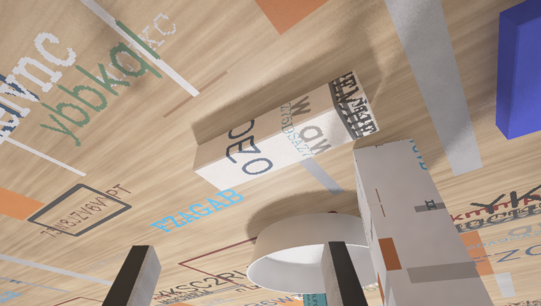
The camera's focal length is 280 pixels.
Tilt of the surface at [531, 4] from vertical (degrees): 0°
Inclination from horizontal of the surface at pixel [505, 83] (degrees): 90°
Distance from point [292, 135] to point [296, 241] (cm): 9.4 centimeters
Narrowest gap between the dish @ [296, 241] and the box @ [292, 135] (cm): 6.5 centimeters
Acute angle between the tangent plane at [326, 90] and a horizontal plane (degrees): 90°
